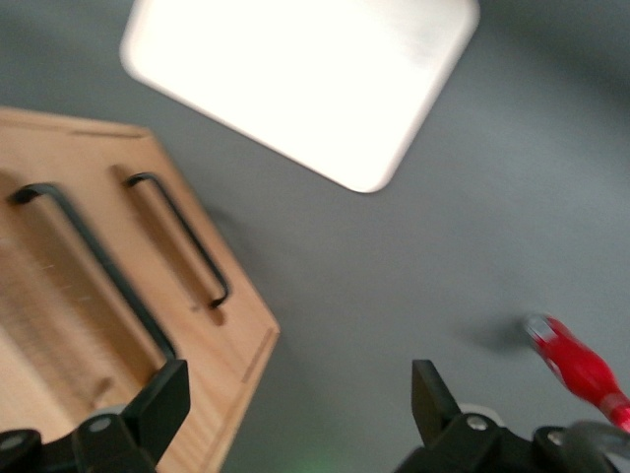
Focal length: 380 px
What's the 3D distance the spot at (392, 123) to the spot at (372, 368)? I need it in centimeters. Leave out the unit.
35.4
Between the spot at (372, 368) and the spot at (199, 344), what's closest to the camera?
spot at (199, 344)
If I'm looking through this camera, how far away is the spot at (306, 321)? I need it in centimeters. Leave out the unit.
56.5
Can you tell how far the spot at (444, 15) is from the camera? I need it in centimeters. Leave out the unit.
45.8
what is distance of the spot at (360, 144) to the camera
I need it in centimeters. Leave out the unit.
49.9
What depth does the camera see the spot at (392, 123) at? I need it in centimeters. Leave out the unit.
49.0
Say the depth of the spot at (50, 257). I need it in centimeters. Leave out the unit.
27.8
